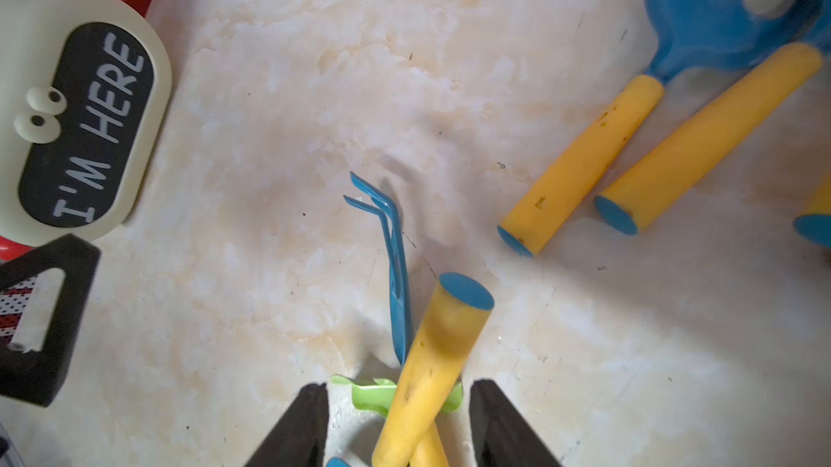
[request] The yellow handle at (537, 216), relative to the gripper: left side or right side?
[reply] Right!
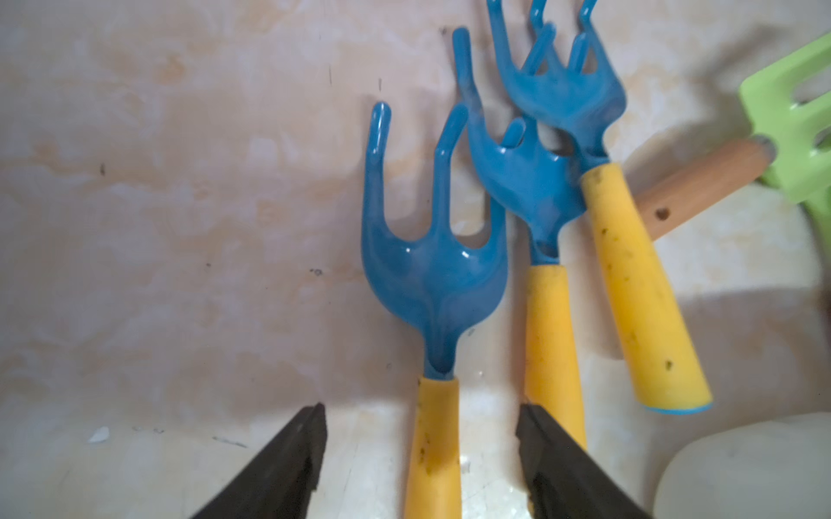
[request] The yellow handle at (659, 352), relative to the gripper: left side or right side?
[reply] Right!
